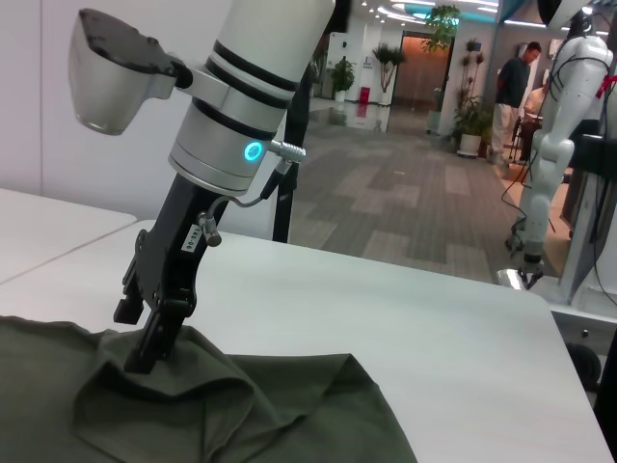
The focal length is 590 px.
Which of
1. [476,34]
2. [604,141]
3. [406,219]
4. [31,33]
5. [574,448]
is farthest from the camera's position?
[476,34]

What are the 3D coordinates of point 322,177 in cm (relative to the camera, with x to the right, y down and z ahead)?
(16.0, -46.4, 469.2)

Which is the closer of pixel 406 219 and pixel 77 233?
pixel 77 233

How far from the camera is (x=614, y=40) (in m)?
2.06

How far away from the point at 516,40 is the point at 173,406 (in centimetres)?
663.2

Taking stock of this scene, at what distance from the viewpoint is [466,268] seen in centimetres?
291.5

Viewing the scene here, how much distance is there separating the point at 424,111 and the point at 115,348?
6.49 metres

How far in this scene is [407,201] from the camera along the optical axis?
422.3 cm

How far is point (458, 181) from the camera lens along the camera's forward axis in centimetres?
513.9

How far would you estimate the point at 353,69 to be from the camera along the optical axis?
6539 mm

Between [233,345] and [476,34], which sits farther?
[476,34]

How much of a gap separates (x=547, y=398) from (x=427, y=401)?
0.12m

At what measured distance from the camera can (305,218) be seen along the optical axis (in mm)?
3496

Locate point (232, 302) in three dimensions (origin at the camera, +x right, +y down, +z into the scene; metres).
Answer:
(-0.077, 0.073, 0.646)

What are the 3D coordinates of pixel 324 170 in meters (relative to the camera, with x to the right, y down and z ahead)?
(0.187, -0.560, 5.001)

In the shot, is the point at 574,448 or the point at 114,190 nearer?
the point at 574,448

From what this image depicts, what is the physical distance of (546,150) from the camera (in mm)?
1944

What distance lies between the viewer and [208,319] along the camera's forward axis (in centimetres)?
59.9

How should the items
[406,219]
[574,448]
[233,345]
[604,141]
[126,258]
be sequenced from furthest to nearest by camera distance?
[406,219] → [604,141] → [126,258] → [233,345] → [574,448]

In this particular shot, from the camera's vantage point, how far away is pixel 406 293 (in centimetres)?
73.4

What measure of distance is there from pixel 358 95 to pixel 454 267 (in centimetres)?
407.2

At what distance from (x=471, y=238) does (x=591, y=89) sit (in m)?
1.68

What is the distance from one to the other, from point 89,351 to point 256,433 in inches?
7.00
